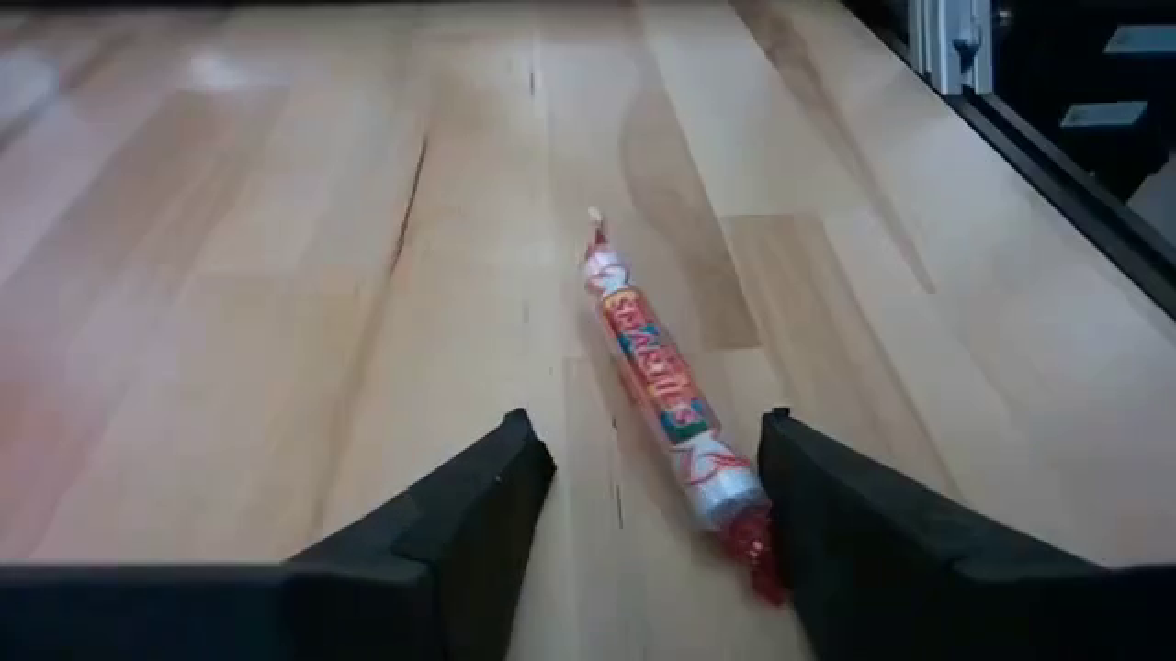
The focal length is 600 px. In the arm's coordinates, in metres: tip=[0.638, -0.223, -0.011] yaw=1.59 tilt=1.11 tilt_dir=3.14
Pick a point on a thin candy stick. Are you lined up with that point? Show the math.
Thin candy stick: at (667, 399)
Going straight down, the gripper lands at: (648, 440)
Error right in the image ≈ 0.003 m
Error up in the image ≈ 0.003 m
Image right, in the arm's axes = (cos(yaw), sin(yaw)) = (cos(1.59), sin(1.59)) = (-0.019, 1.000)
Image up, in the arm's axes = (-sin(yaw), cos(yaw)) = (-1.000, -0.019)
Move = error right × image right + error up × image up = 0.003 × (-0.019, 1.000) + 0.003 × (-1.000, -0.019) = (-0.003, 0.003) m
Goal = tip + move = (0.638, -0.223) + (-0.003, 0.003) = (0.635, -0.220) m
Length of the move = √((-0.003)² + 0.003²) = 0.004 m
Lined up (within 0.02 m)? 0.004 < 0.02, so yes
